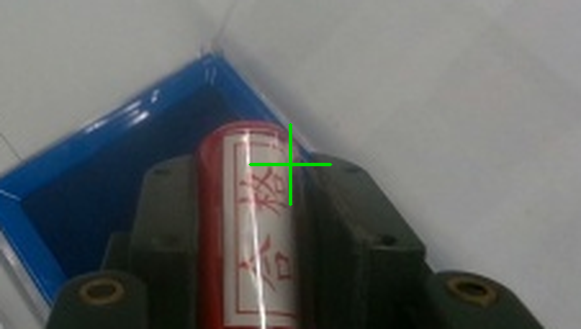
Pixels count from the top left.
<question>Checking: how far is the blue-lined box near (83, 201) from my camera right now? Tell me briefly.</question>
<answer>15 centimetres.</answer>
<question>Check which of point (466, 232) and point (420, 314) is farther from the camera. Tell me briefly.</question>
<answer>Point (466, 232), I'd say.</answer>
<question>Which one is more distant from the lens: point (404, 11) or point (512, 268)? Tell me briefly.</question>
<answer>Point (404, 11) is deeper.</answer>
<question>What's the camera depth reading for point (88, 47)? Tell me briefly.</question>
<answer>I'd estimate 18 centimetres.</answer>
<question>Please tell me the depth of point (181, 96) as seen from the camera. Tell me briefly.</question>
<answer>16 centimetres.</answer>
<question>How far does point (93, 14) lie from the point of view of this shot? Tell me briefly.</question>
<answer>19 centimetres, roughly.</answer>
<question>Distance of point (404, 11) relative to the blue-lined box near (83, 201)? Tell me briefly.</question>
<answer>About 13 centimetres.</answer>
